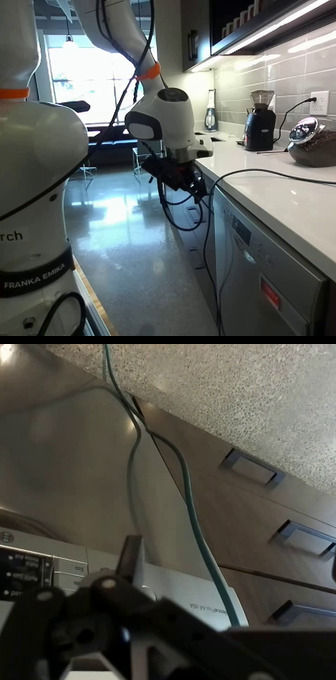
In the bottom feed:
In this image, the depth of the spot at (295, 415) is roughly 1.17m.
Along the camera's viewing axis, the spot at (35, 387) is 0.58m out.
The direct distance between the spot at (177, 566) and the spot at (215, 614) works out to 0.07m.
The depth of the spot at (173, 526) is 0.48m.
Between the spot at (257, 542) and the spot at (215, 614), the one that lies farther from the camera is the spot at (257, 542).
